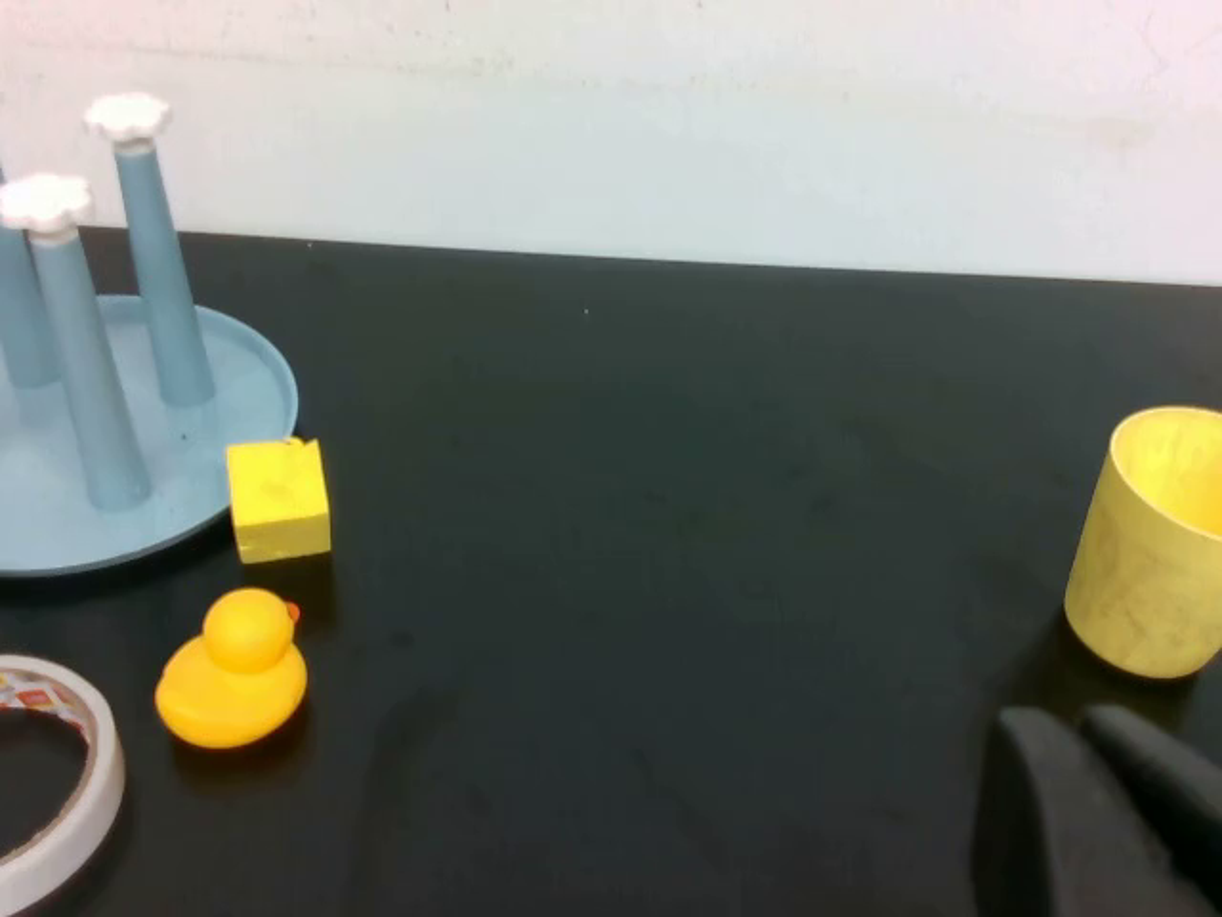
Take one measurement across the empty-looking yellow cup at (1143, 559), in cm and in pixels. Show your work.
Real size ≈ 8.4 cm
Opposite edges: (1143, 411), (1143, 675)
Size in the image = 675 − 411 = 264 px
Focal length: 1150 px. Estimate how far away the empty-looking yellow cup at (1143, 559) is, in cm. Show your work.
Depth = focal length × real size ÷ size in the image = 1150 × 8.4 ÷ 264 = 36.6 cm
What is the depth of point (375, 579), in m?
0.373
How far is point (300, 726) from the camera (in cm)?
33.0
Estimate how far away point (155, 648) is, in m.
0.345
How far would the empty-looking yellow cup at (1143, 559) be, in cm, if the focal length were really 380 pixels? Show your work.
Depth = focal length × real size ÷ size in the image = 380 × 8.4 ÷ 264 = 12.1 cm
